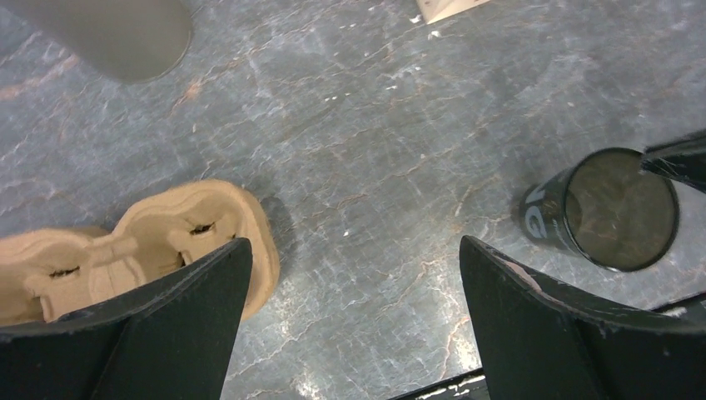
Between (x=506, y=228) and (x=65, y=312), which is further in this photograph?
(x=506, y=228)

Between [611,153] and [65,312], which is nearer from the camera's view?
[611,153]

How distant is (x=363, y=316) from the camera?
13.37 inches

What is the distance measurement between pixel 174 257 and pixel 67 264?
0.077 meters

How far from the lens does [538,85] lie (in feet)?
1.219

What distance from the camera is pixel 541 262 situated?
1.174 feet

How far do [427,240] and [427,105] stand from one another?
13.4 centimetres

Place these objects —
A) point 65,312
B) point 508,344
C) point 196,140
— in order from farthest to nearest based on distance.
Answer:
point 196,140 > point 65,312 > point 508,344

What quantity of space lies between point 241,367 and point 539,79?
1.344ft

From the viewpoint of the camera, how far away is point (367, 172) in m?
0.350

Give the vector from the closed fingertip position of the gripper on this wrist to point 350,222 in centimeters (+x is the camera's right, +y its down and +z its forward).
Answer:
(-0.5, 0.1, 19.6)

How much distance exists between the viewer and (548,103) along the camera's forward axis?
0.371 m

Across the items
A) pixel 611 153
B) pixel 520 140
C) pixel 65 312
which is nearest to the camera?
pixel 611 153

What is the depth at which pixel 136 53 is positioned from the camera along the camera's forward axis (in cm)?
29.9

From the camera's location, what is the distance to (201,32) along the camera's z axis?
34.7 cm

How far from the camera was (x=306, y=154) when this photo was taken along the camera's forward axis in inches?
13.64

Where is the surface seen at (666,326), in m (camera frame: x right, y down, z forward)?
(0.053, 0.021, 0.061)

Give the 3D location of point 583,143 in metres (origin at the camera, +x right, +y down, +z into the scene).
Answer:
(0.233, -0.060, 0.371)

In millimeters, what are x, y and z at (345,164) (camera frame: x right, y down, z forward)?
(-12, -35, 349)

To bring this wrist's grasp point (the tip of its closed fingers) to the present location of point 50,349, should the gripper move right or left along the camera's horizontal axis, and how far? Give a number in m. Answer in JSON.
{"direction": "left", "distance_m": 0.043}

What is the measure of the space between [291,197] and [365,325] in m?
0.139

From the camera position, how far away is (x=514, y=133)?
1.199 feet

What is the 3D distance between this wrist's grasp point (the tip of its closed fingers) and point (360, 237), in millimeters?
196

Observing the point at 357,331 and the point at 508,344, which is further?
the point at 357,331

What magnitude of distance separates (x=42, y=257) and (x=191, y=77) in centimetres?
19.4

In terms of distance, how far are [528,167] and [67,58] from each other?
458mm

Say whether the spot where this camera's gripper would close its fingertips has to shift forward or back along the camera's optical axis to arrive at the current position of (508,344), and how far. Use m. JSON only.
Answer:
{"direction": "back", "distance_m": 0.048}
